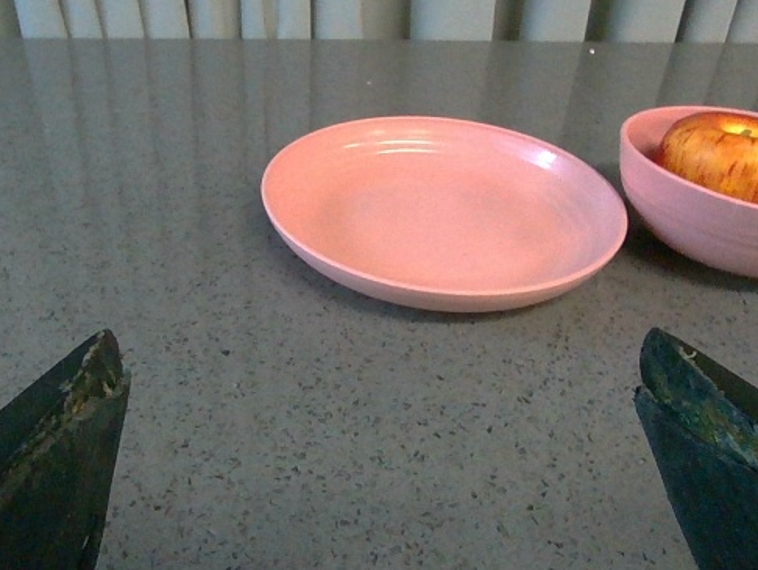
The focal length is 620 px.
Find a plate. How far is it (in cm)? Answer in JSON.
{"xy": [439, 206], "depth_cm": 36.8}
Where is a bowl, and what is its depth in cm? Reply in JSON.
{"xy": [711, 230], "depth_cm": 28.3}
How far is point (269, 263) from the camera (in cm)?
32.4
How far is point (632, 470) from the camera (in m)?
0.216
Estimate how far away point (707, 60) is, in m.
0.661
